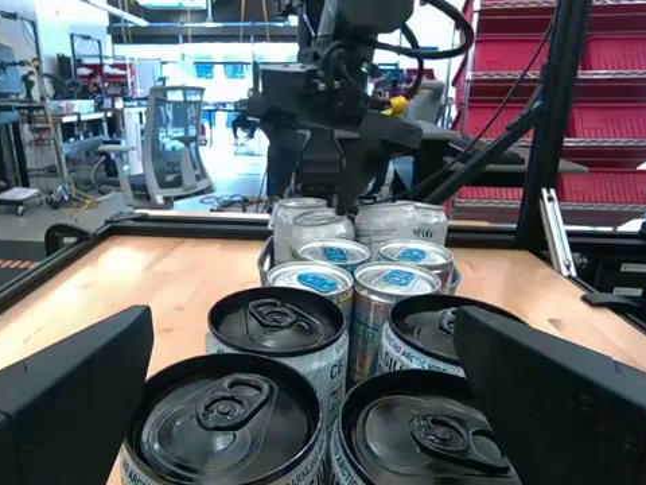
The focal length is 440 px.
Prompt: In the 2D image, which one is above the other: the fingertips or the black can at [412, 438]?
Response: In the 2D image, the fingertips are above the black can at [412, 438].

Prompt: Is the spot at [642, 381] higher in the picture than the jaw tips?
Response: No.

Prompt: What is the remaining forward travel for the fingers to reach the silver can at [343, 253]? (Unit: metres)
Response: Something like 0.20 m.

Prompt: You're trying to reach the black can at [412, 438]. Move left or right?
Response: Going by the photo, right.

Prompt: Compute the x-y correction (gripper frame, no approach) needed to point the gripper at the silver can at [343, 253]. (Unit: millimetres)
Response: Move 39 mm to the right and 56 mm down.

